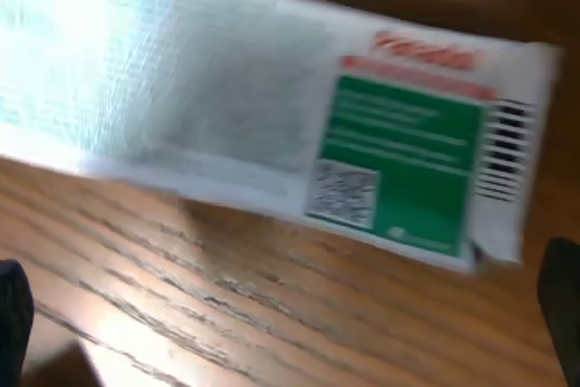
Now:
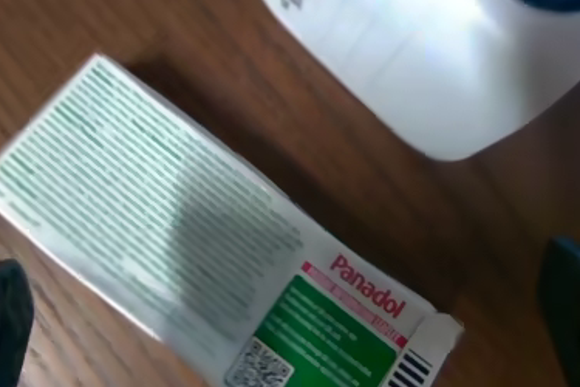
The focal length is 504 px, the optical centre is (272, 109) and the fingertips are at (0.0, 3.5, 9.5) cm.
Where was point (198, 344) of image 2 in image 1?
[264, 190]
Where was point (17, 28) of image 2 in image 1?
out of view
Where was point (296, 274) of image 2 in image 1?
[339, 75]
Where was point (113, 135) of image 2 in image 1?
[70, 11]
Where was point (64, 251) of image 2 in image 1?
[78, 156]
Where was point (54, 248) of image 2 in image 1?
[67, 157]
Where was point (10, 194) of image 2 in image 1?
out of view
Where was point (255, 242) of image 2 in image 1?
[280, 59]
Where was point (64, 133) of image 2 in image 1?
[16, 38]
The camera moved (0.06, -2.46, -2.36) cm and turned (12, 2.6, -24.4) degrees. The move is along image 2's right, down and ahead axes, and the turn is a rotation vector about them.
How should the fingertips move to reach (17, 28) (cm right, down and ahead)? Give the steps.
Same point in image 1: out of view, so can't triangulate
Depth by eye ≈ 17.5 cm
Right of the camera = (x - centre x) × depth / focal length = (17 - 272) × 17.5 / 504 = -8.9 cm
Down from the camera = (y - centre y) × depth / focal length = (28 - 109) × 17.5 / 504 = -2.8 cm
Offset = (right, down, depth) - fingertips = (-8.9, -2.8, 17.5) - (0.0, 3.5, 9.5) = (-8.9, -6.3, 8.0) cm
Would closing now pinch that exact spot? no
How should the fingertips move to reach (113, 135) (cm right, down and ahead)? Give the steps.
Same point in image 1: (70, 11)
Lens distortion: small
Without the rotation = (70, 11) rotated by (-12, -2.6, 24.4) degrees = (87, 36)
Disparity in y = 36 - 135 = -99 px
Pixels from centre = 36 - 109 = -73 px
Depth = (focal length × move down - pixels from centre × move ahead) / disparity = (504 × (-2.46) - (-73) × (-2.36)) / (-99) = (-1239.84 - 172.28) / (-99) = -1412.12 / (-99) = 14.3 cm
Right of the camera = (x - centre x) × depth / focal length = (113 - 272) × 14.3 / 504 = -4.5 cm
Down from the camera = (y - centre y) × depth / focal length = (135 - 109) × 14.3 / 504 = 0.7 cm
Offset = (right, down, depth) - fingertips = (-4.5, 0.7, 14.3) - (0.0, 3.5, 9.5) = (-4.5, -2.8, 4.8) cm
Would closing now pinch that exact spot? no
